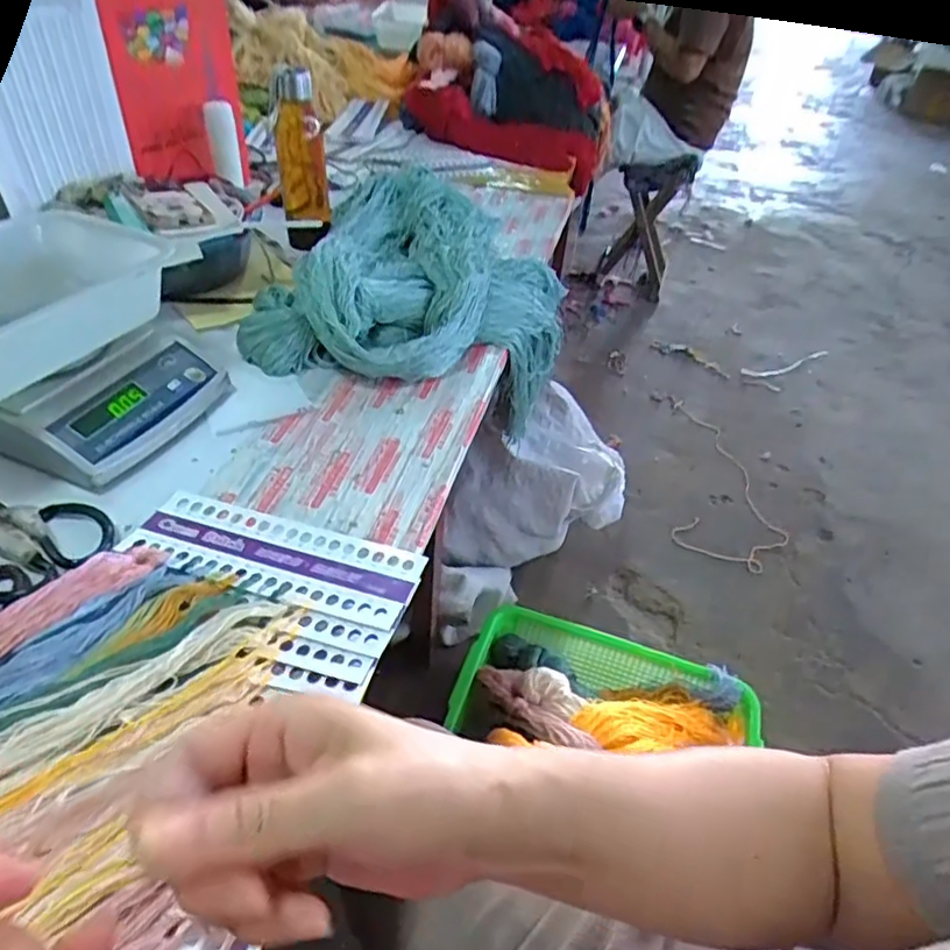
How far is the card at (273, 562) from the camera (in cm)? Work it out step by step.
Endpoints: (147, 519), (412, 600)
Physical span ≈ 22.9 cm
Apparent span = √((412 − 147)² + (600 − 519)²) = 277 px
Focal length ≈ 680 px
Depth = focal length × physical span ÷ apparent span = 680 × 22.9 ÷ 277 = 56.2 cm
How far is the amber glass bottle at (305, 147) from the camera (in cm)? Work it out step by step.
Endpoints: (288, 66), (309, 249)
Physical span ≈ 25.4 cm
Apparent span = √((309 − 288)² + (249 − 66)²) = 184 px
Depth = focal length × physical span ÷ apparent span = 680 × 25.4 ÷ 184 = 93.9 cm
